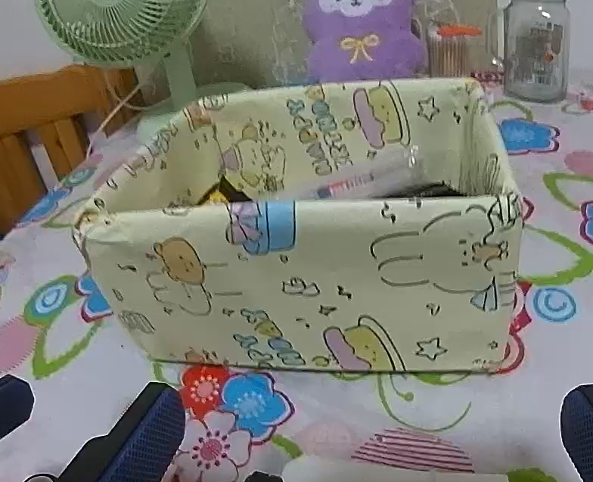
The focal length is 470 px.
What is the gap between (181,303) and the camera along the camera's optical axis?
0.209 m

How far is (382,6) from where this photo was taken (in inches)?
19.28

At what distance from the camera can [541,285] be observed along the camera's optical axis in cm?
24.1

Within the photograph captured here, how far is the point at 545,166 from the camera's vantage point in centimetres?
34.9

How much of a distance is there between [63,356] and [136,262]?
0.430ft

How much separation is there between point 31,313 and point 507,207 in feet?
1.111

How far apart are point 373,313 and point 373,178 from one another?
0.366 ft

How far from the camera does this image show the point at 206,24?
2.099 ft

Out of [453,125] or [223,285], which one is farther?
[453,125]

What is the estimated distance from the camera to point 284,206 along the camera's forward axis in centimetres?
16.9

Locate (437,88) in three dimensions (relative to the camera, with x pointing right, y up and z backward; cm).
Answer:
(8.5, 9.5, -26.9)

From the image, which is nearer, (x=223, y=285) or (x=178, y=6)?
(x=223, y=285)

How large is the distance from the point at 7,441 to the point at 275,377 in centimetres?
17.5

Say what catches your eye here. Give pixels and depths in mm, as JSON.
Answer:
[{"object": "purple plush toy", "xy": [361, 19], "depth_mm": 489}, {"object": "yellow fabric box", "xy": [300, 284], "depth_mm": 188}]

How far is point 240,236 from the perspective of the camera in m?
0.177

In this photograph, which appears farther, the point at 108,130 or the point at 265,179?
the point at 108,130

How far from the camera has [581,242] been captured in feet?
0.863

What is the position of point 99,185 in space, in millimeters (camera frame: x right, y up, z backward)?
(-226, 64, -496)
